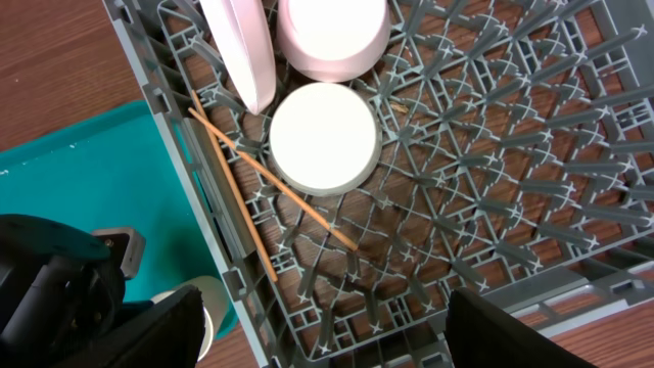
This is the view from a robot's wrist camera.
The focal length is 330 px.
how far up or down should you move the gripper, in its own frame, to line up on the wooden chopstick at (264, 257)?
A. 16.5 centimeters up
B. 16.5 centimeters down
B
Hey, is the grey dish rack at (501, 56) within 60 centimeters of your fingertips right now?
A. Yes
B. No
A
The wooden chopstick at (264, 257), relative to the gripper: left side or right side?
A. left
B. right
A
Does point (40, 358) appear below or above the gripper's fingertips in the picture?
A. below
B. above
A
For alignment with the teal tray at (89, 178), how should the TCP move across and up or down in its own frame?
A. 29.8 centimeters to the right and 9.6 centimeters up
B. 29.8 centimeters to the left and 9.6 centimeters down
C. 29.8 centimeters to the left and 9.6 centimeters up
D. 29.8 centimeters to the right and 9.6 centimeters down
B
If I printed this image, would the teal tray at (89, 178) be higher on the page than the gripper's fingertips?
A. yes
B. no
A
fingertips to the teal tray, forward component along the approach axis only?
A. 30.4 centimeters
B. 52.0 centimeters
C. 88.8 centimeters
A
